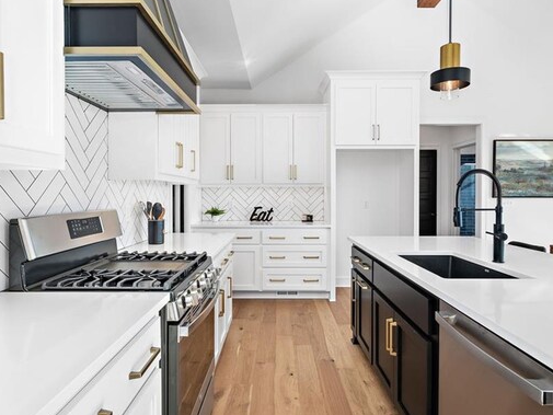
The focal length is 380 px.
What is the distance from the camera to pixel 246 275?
4.58m

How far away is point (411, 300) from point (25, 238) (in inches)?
65.4

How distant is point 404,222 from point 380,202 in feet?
1.44

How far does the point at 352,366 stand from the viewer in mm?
2835

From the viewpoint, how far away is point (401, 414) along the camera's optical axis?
6.66 ft

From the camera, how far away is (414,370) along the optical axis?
5.92 ft

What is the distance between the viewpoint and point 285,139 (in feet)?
15.9

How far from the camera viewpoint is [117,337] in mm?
961

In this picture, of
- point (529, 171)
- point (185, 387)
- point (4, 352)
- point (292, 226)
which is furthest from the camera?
point (529, 171)

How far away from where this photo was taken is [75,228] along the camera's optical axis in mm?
1815

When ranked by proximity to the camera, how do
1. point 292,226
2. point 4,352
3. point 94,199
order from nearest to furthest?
point 4,352, point 94,199, point 292,226

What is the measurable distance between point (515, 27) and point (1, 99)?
20.3 feet

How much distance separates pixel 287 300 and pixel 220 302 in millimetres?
1956

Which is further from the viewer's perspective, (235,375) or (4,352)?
(235,375)

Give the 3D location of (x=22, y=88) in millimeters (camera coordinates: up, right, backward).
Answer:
(327, -695, -1032)

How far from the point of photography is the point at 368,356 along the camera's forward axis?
2.70 m

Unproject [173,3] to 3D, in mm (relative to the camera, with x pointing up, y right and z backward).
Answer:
(1447, -731, -2675)

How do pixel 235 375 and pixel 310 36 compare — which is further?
pixel 310 36

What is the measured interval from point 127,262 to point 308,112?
3.41 m

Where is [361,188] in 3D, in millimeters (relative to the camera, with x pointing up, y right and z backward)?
(265, 1205, -5395)

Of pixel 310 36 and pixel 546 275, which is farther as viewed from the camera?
pixel 310 36

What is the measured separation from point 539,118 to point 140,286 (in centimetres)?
598

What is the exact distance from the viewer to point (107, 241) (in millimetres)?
2158
